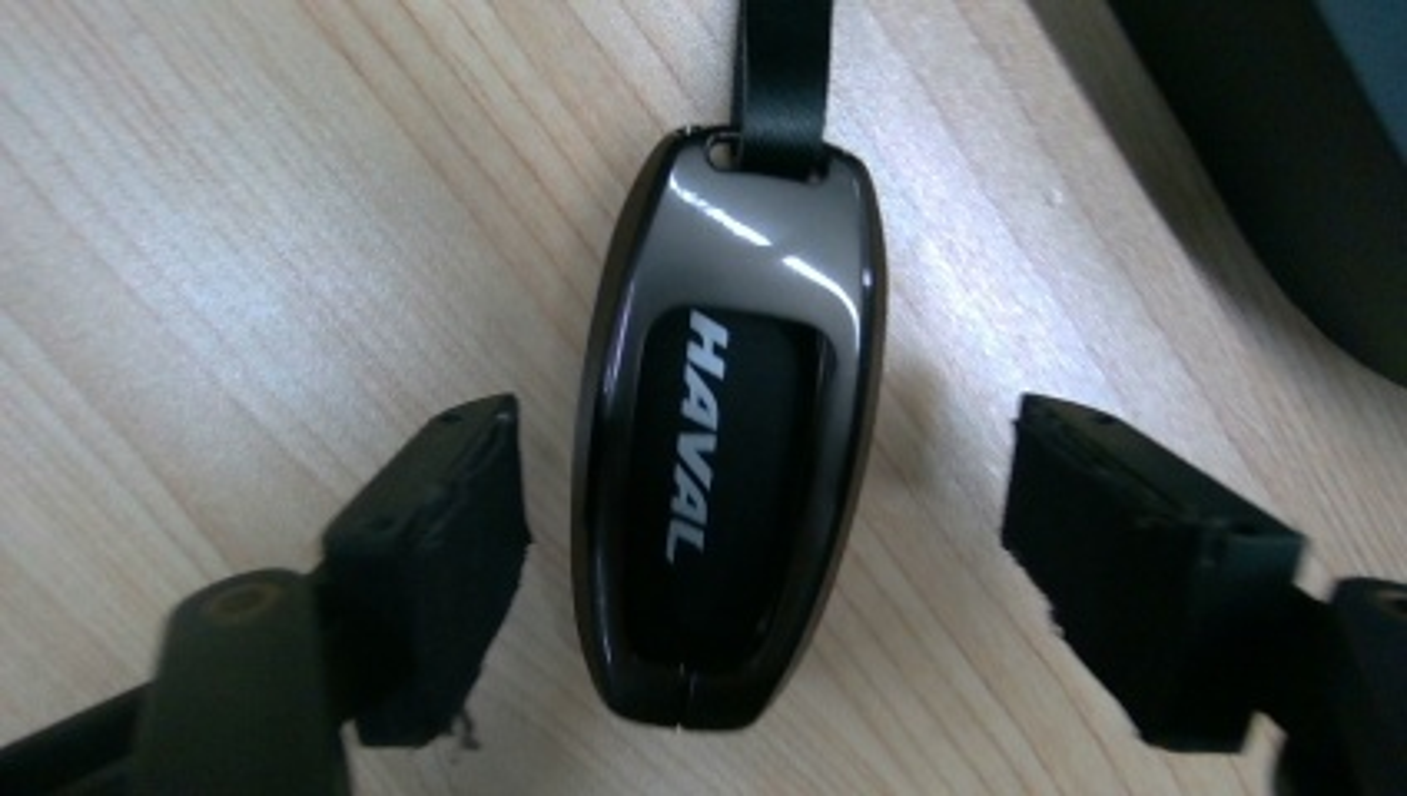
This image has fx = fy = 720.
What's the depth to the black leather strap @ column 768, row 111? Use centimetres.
Estimated at 9.8 centimetres.

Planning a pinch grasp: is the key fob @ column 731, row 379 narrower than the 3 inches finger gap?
Yes

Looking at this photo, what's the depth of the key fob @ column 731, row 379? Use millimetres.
Maybe 99 millimetres.

